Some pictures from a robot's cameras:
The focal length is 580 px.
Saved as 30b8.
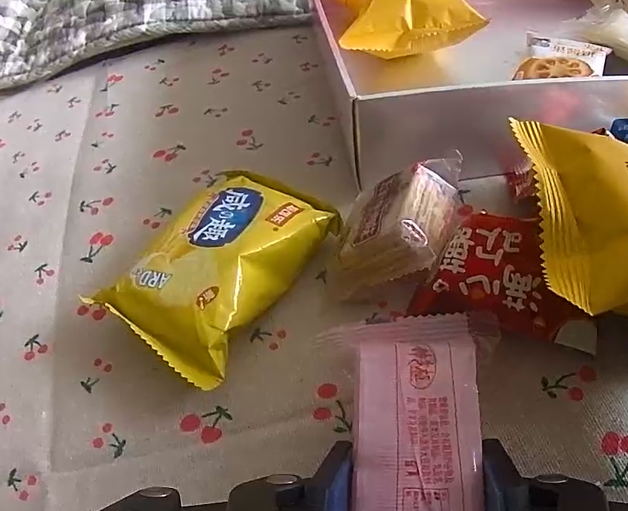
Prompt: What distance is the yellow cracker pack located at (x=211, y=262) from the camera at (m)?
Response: around 0.194 m

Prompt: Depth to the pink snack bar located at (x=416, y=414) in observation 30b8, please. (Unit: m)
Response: around 0.135 m

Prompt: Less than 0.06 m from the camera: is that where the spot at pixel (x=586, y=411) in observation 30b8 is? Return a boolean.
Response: false

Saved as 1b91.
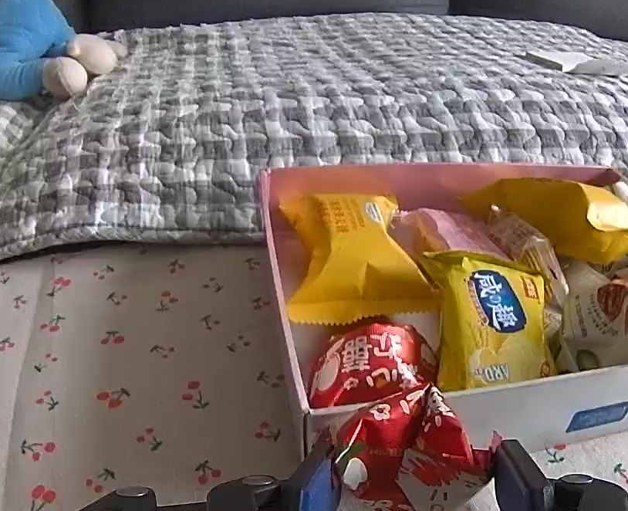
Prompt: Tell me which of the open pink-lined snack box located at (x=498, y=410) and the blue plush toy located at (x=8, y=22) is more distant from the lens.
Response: the blue plush toy

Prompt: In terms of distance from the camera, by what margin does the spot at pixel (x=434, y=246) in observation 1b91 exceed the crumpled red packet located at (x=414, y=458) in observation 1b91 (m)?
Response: around 0.156 m

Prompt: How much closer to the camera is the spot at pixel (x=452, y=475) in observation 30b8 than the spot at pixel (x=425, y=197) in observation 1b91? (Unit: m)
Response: 0.242 m

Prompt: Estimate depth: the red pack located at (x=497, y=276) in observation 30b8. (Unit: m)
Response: around 0.169 m

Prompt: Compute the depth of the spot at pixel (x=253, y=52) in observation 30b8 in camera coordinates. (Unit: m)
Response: around 0.353 m

